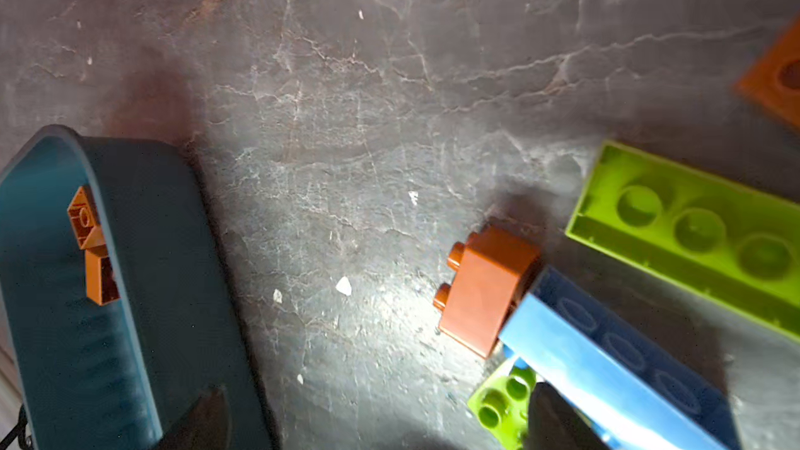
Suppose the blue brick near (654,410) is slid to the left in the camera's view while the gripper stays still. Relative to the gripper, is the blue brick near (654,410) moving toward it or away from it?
toward it
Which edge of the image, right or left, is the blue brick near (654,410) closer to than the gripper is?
right
